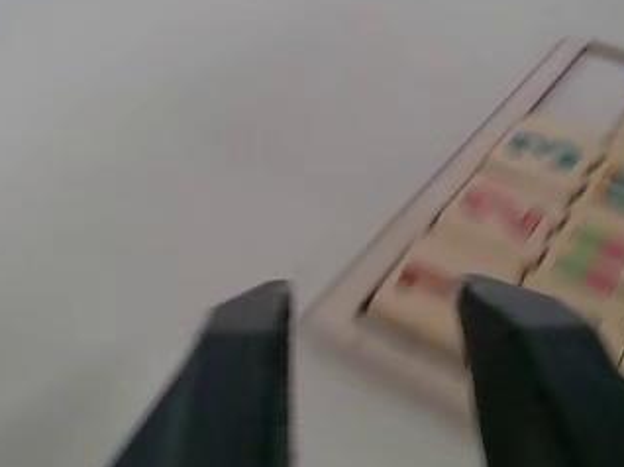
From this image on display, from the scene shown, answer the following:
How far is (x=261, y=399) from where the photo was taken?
0.071 metres

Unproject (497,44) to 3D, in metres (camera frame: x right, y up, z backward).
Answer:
(0.072, 0.073, -0.297)

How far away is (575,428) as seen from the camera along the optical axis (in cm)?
6.7

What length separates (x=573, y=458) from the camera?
0.212 ft

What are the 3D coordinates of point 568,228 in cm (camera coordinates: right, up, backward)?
(6.9, 0.1, -20.8)

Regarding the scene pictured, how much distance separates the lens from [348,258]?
7.73 inches

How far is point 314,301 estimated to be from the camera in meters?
0.183

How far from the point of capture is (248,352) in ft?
0.255

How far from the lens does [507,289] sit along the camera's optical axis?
9.3cm

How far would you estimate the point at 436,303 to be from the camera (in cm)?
18.2

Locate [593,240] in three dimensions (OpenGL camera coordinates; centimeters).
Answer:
(7.5, -0.2, -20.5)

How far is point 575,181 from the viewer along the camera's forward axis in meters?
0.226
